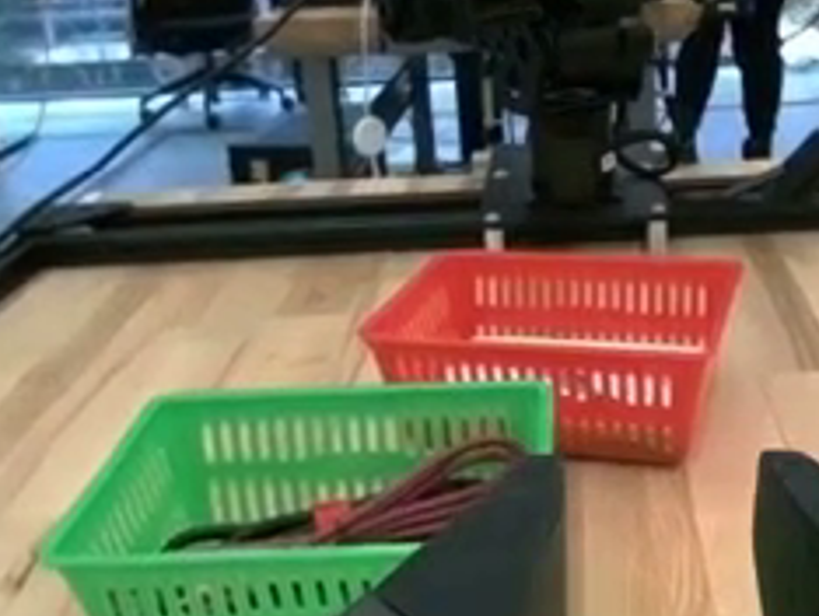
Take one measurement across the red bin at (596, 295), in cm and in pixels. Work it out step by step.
Real size: about 15.3 cm
Edges: (368, 346), (711, 362)
Size in the image = sqrt((711 - 368)^2 + (362 - 346)^2) = 343 px
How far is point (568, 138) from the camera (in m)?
0.732
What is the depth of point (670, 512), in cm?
44.5
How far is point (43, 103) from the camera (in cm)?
411.6
